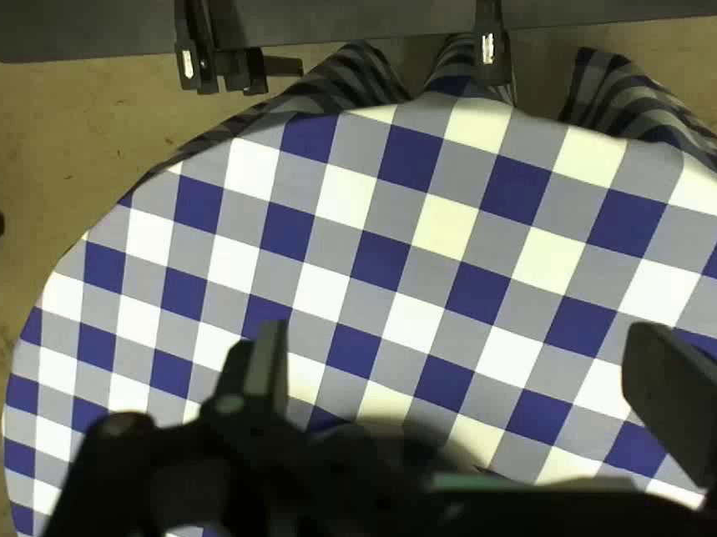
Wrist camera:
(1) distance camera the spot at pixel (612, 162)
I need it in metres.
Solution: Estimated at 0.438m.
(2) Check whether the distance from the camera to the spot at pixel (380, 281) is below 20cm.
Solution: No
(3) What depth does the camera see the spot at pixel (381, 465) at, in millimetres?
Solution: Maybe 93mm.
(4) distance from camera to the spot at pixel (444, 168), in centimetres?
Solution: It's 46.3cm away.
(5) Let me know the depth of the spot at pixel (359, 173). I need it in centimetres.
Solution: 47.7cm.
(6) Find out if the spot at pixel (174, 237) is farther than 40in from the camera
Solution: No
